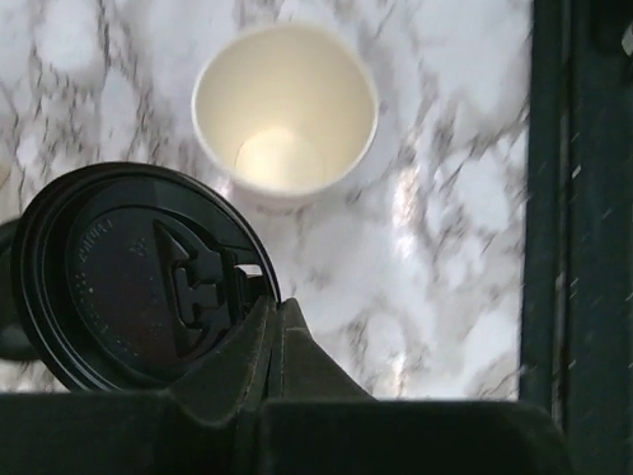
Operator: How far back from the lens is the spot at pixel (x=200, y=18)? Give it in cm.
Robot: 35.6 centimetres.
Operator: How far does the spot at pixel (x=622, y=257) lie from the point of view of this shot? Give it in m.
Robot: 0.360 metres.
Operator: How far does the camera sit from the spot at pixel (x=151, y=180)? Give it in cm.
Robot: 15.5 centimetres.
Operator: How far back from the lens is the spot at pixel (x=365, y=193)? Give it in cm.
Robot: 34.8 centimetres.
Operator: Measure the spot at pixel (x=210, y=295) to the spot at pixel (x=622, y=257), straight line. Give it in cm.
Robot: 32.1 centimetres.
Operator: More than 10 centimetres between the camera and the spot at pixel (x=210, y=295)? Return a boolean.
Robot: True
